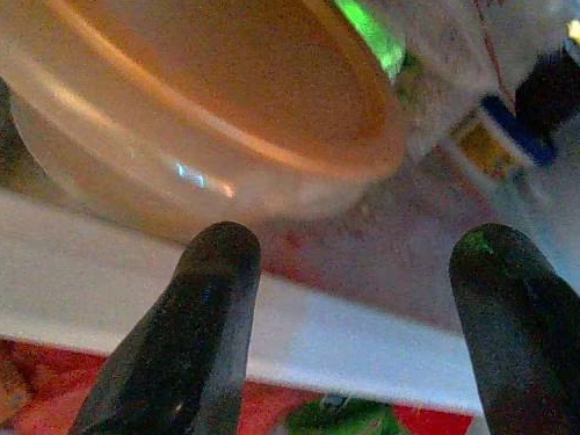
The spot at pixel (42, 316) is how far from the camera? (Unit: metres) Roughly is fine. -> 0.10 metres from the camera.
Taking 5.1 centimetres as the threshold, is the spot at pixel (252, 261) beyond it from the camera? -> yes
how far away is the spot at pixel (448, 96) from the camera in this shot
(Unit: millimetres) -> The depth is 318 millimetres.
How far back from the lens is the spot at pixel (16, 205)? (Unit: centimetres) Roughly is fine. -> Somewhere near 11 centimetres.
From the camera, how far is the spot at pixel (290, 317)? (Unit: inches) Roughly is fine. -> It's roughly 6 inches from the lens.
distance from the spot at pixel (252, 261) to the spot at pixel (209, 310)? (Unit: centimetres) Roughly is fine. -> Somewhere around 3 centimetres.
